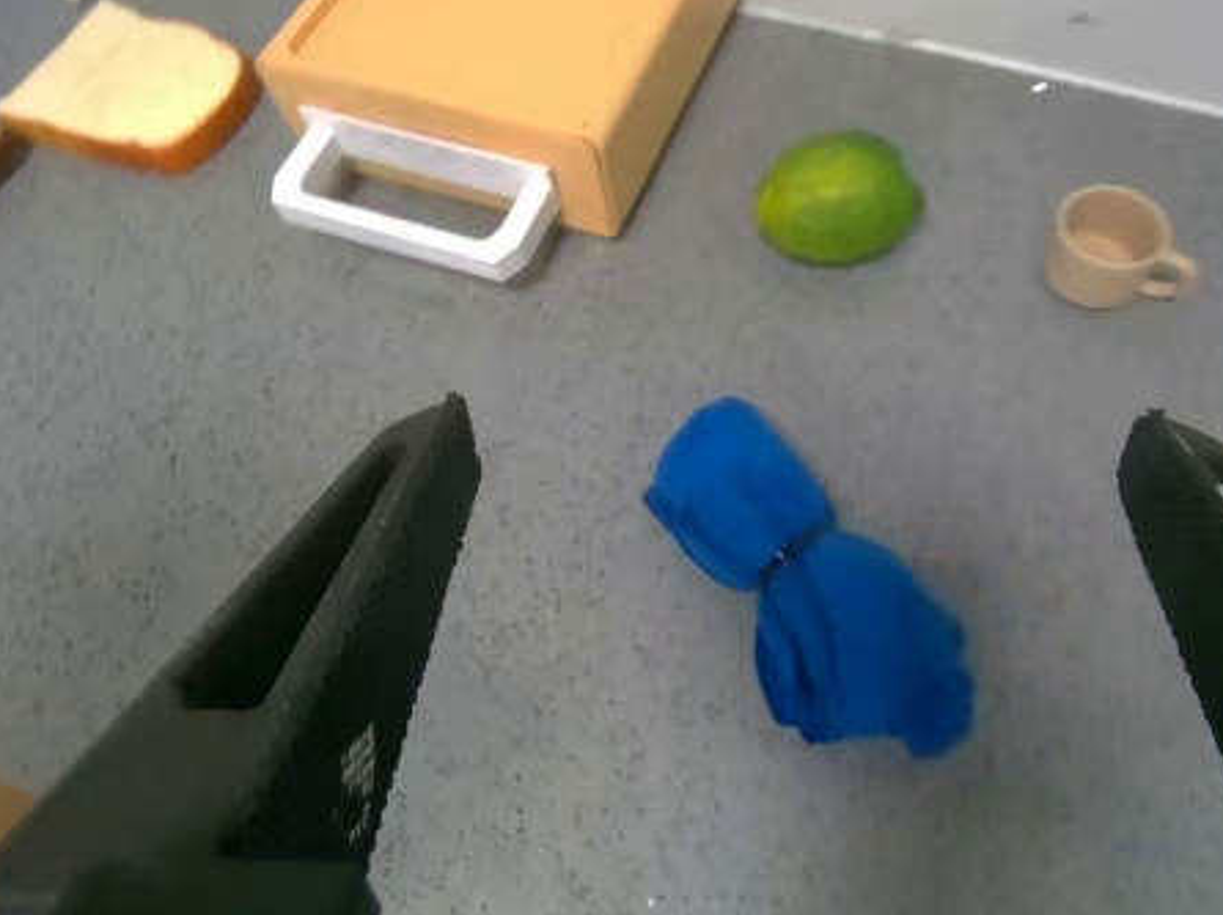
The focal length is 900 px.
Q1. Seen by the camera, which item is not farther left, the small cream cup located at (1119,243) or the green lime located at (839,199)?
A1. The small cream cup.

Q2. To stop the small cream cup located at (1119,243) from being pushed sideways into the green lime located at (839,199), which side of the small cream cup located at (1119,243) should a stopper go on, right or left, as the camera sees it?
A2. Left.

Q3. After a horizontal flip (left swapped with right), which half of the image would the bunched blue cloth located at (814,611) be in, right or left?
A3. Left.

